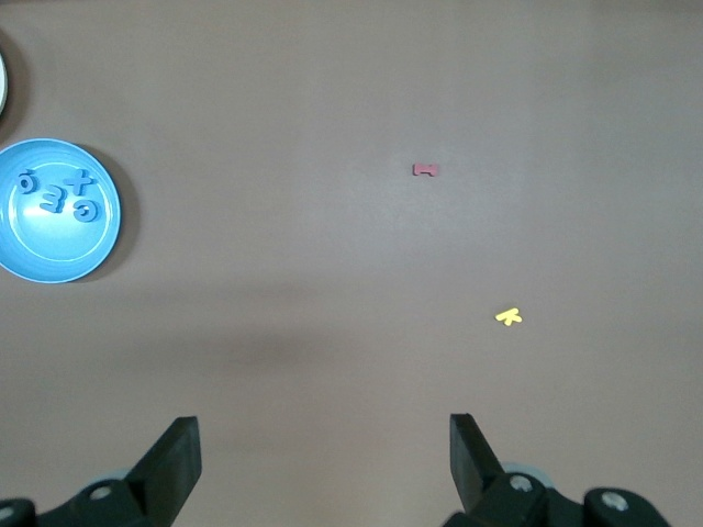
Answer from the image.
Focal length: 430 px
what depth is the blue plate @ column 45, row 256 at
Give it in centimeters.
60.1 centimeters

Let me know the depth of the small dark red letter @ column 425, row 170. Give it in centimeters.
60.2 centimeters

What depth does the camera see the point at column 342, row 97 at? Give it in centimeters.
59.4 centimeters

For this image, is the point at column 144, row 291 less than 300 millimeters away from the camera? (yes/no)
no

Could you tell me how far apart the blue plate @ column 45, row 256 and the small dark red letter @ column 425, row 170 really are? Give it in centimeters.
55.5 centimeters

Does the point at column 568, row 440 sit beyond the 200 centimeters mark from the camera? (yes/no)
no

